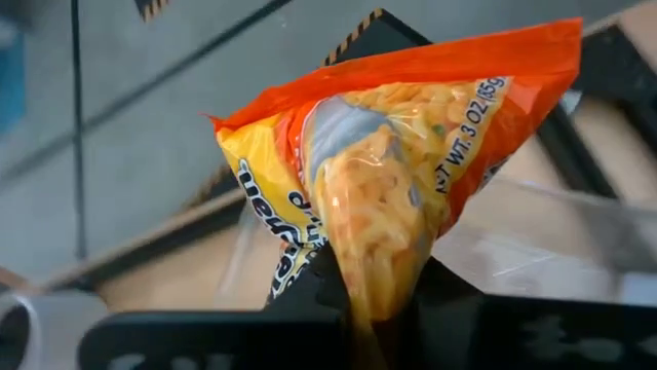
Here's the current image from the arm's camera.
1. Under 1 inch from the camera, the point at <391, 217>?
no
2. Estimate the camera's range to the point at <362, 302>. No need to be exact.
approximately 3 inches
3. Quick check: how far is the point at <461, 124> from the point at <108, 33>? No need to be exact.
approximately 109 inches
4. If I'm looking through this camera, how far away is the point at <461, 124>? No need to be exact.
approximately 3 inches
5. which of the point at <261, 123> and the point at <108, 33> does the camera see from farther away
the point at <108, 33>
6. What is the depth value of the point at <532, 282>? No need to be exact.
approximately 9 inches
